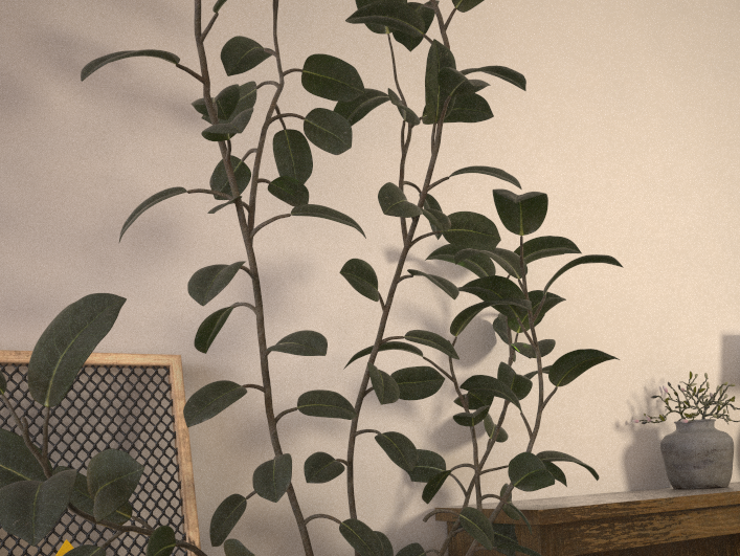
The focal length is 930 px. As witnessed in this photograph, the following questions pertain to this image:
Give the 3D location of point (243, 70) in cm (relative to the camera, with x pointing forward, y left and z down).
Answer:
(241, 32, -52)

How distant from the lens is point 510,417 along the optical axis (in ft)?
9.67

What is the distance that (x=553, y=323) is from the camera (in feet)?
10.3

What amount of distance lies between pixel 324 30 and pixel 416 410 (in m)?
1.17

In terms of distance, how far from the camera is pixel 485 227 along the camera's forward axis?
7.24 ft

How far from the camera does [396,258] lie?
282cm

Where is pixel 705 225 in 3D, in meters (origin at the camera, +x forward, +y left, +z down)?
(3.68, -1.35, -0.21)

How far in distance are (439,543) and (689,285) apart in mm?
1540

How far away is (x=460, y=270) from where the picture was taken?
295 cm

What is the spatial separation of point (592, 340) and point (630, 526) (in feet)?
2.65

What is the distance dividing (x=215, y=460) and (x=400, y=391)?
1.80ft

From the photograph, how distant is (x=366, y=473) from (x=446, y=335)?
0.52 meters

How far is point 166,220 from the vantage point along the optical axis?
2448 mm

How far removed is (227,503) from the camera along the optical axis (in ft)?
6.32

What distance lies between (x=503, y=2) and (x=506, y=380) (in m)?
1.41

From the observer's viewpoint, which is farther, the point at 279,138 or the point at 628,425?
the point at 628,425

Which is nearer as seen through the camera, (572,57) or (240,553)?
(240,553)

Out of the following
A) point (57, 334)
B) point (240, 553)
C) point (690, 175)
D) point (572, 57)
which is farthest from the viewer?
point (690, 175)

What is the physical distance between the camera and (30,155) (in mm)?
2293

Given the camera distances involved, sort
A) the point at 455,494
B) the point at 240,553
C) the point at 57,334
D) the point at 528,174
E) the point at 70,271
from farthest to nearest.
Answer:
the point at 528,174, the point at 455,494, the point at 70,271, the point at 240,553, the point at 57,334

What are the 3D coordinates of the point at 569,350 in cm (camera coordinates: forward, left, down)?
(315, -69, 25)

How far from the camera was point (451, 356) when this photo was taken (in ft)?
7.11

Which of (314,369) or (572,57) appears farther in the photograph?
(572,57)
